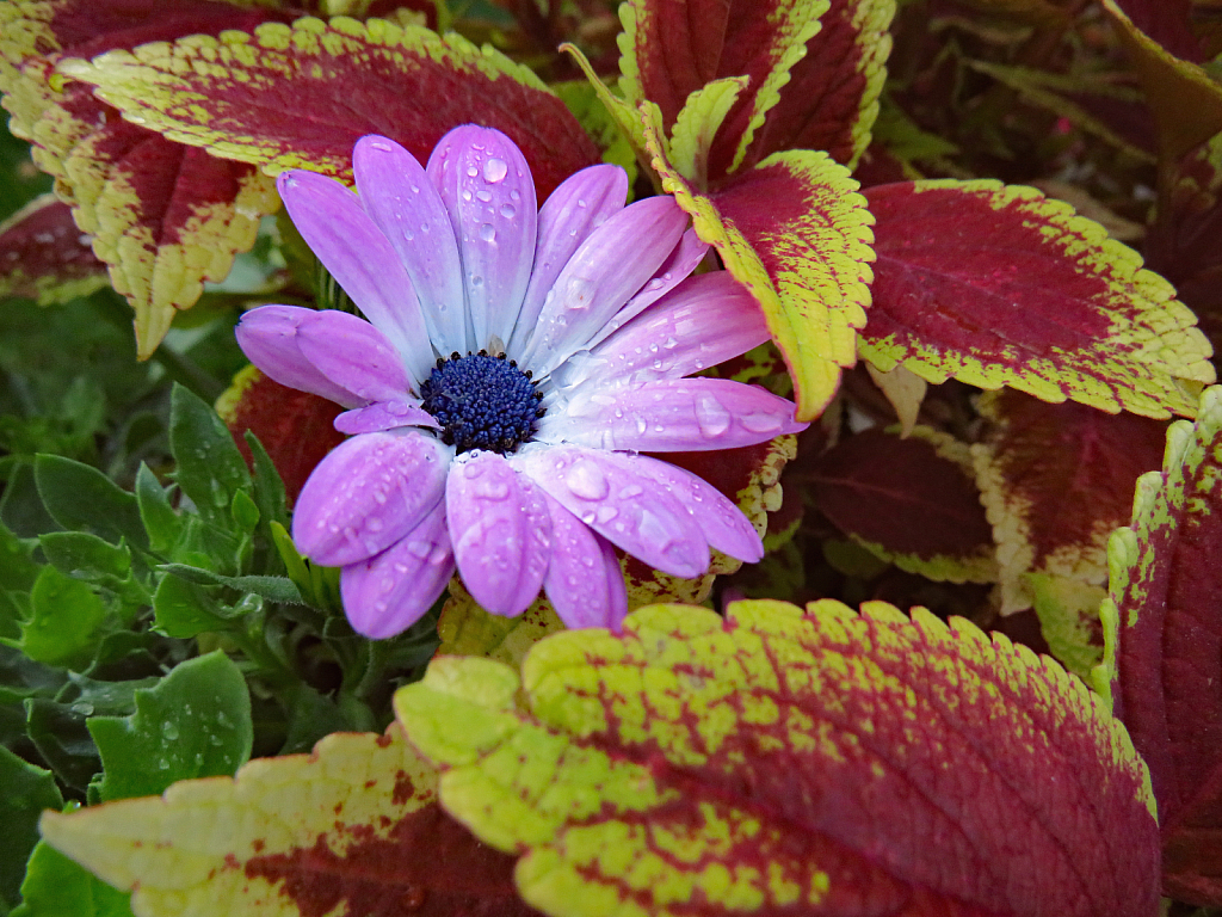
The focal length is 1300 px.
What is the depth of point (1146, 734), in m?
0.140
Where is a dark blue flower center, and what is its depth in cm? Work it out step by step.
Pixel: (481, 402)
Edges: (423, 382), (537, 420)
Apparent size = sqrt((537 - 423)^2 + (420 - 382)^2) = 120 px
Real size ≈ 1.4 cm
Distance = focal length * real size / apparent size = 1300 * 1.4 / 120 = 15.2 cm
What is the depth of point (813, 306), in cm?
13.3
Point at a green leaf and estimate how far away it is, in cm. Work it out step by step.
Pixel: (177, 730)
Edges: (98, 785), (246, 688)
Apparent size = sqrt((246 - 98)^2 + (785 - 688)^2) = 177 px
Real size ≈ 1.8 cm
Distance = focal length * real size / apparent size = 1300 * 1.8 / 177 = 13.2 cm
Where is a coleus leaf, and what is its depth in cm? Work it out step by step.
Pixel: (335, 94)
Edges: (60, 68), (580, 128)
Apparent size = sqrt((580 - 60)^2 + (128 - 68)^2) = 523 px
Real size ≈ 6.3 cm
Distance = focal length * real size / apparent size = 1300 * 6.3 / 523 = 15.7 cm
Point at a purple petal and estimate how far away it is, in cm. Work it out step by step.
Pixel: (673, 417)
Edges: (542, 424), (806, 424)
Apparent size = 806 - 542 = 264 px
Real size ≈ 2.8 cm
Distance = focal length * real size / apparent size = 1300 * 2.8 / 264 = 13.8 cm
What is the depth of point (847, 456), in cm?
20.6
